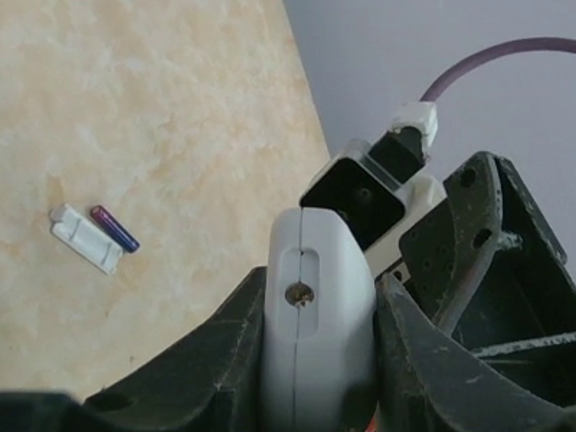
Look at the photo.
Operator: the point at (526, 388) vs the blue-purple battery at pixel (115, 228), which is further away
Robot: blue-purple battery at pixel (115, 228)
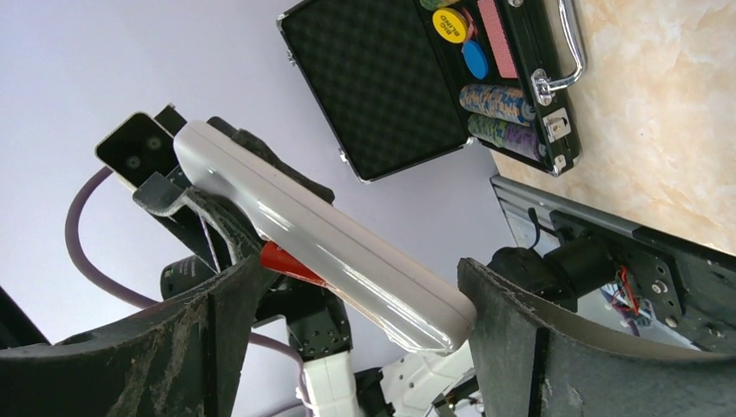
Operator: the red-orange battery at pixel (291, 263) vs the poker-chip case at pixel (434, 78), which is further away
Robot: poker-chip case
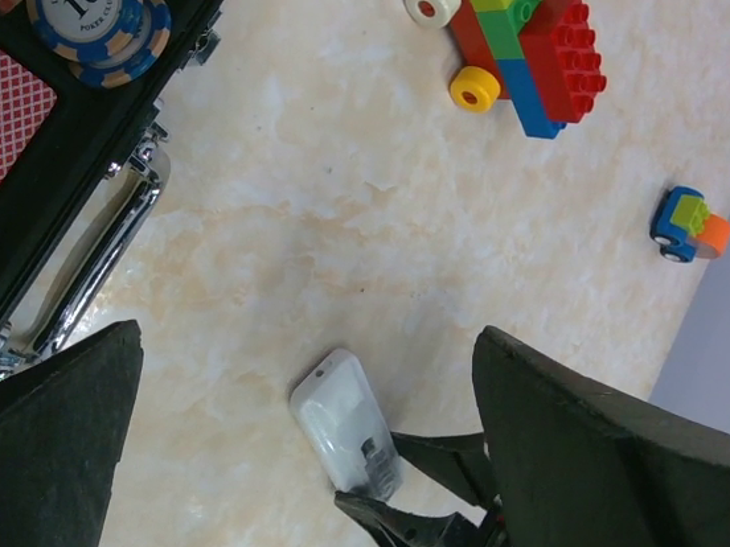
Operator: the point at (464, 218) vs the point at (697, 366), which is further away
Robot: point at (697, 366)
